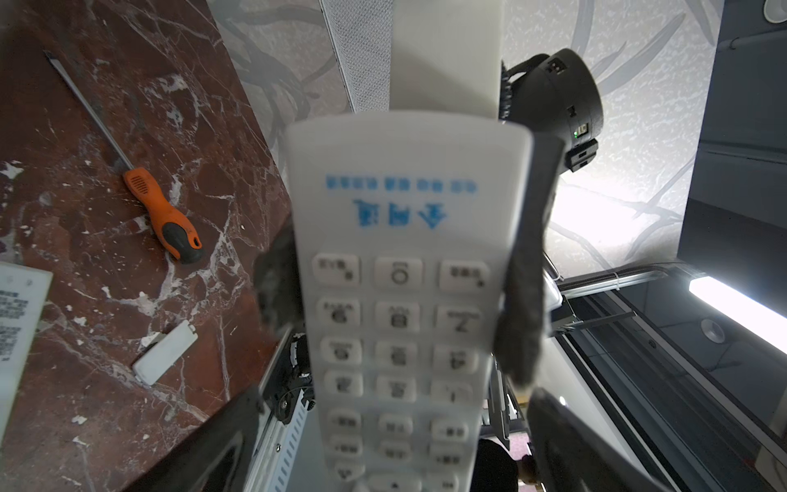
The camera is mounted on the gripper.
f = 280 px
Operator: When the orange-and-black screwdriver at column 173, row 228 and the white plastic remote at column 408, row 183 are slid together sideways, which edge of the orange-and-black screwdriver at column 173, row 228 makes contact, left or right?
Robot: right
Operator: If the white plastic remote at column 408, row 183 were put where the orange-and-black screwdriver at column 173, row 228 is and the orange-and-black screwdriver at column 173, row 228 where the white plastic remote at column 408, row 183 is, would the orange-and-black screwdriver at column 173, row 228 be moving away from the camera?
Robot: no
